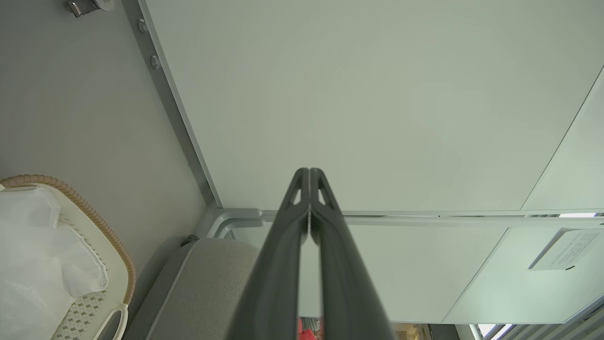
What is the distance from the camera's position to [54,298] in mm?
354

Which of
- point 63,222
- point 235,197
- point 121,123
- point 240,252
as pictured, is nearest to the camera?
point 63,222

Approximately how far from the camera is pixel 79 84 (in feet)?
1.48

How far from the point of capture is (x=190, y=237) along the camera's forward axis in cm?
82.1

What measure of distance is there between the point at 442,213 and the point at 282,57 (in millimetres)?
752

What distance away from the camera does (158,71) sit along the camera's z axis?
2.231 feet

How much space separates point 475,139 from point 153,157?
36.40 inches

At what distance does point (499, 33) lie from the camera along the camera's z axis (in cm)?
49.1

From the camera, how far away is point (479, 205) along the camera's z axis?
2.573 feet

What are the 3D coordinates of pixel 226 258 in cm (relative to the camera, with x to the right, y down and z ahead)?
(-21.3, 27.3, 63.8)

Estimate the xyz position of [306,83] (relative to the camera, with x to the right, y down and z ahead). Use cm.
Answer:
(0.8, -20.4, 60.6)

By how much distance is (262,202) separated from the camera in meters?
0.88

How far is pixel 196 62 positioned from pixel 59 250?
0.49m

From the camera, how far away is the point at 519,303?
1099 mm

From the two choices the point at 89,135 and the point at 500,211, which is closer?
the point at 89,135

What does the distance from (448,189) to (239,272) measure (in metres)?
0.70

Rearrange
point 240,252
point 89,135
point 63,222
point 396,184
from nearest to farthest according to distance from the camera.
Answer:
1. point 63,222
2. point 89,135
3. point 240,252
4. point 396,184

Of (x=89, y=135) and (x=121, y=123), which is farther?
(x=121, y=123)

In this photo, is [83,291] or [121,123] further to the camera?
[121,123]

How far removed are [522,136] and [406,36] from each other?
0.45 metres

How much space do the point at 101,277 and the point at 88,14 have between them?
0.54m

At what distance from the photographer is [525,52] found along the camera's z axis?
0.50 meters

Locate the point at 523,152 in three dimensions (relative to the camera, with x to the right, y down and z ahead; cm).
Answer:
(64.3, -2.4, 64.9)
